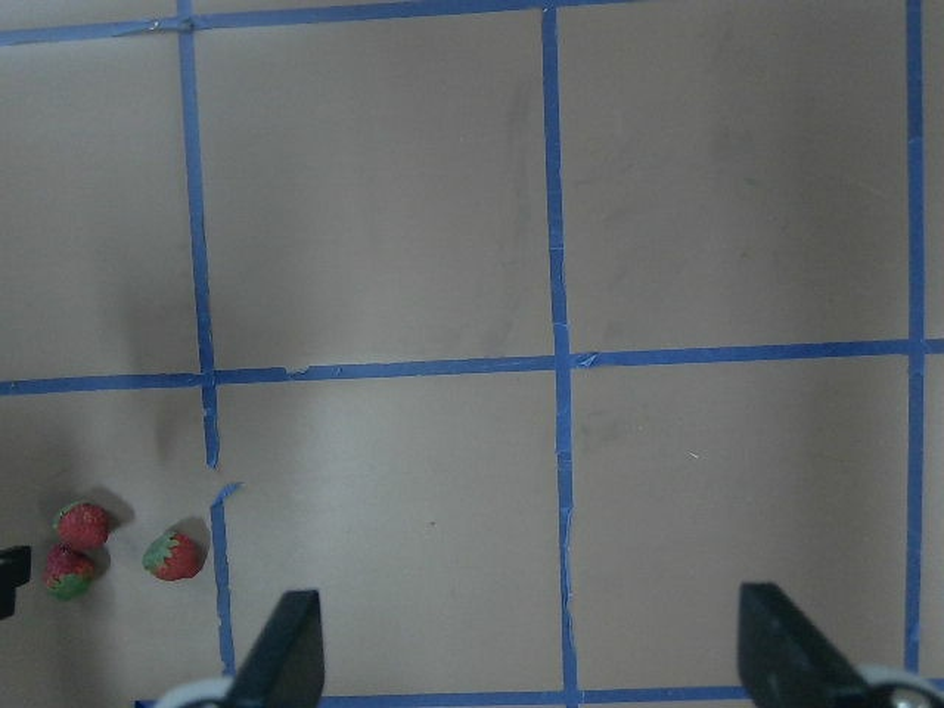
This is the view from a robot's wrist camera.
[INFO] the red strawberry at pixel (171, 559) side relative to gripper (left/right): left
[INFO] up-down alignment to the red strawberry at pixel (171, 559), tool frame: 4.3 in down
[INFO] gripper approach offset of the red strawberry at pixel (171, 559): 11.2 in
